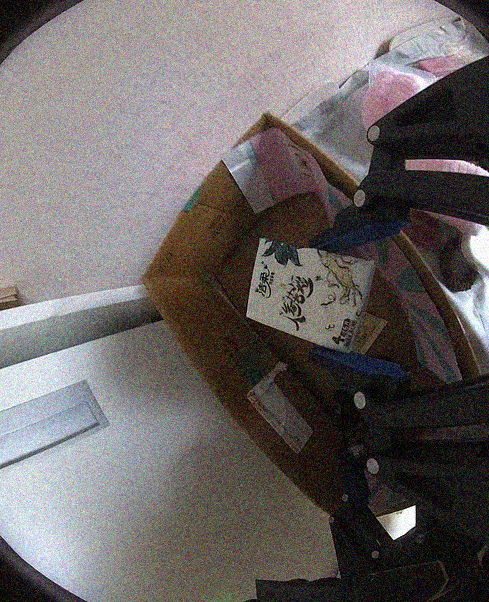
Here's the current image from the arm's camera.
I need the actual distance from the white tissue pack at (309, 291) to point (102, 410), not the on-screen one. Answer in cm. 22
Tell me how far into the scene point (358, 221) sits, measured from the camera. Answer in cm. 8
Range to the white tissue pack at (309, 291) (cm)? 11
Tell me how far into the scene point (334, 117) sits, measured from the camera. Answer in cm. 15
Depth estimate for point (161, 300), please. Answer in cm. 21
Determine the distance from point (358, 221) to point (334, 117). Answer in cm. 16
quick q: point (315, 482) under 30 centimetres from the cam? Yep.
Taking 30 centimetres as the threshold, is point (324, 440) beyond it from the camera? Nope.
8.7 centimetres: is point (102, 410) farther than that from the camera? Yep.
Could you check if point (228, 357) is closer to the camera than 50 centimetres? Yep.
